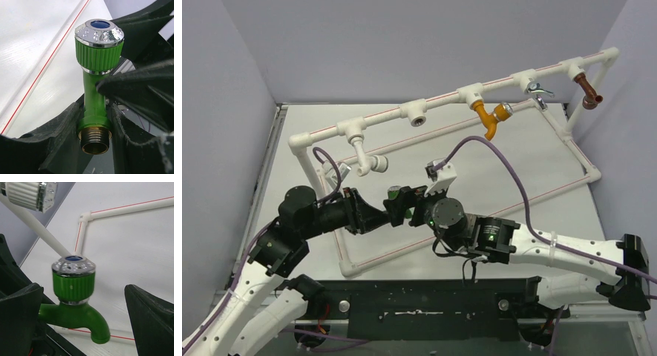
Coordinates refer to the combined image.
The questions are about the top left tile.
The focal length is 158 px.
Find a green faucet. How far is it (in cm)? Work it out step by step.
Location: (94, 96)
Edge pixels: (99, 19), (99, 154)
Span in pixels = 154 - 19 = 135 px
True span ≈ 10.0 cm
Distance from the camera = focal length * true span / span in pixels = 158 * 10.0 / 135 = 11.7 cm
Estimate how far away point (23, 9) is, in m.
0.40
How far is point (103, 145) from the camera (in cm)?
11.1
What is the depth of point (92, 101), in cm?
12.8
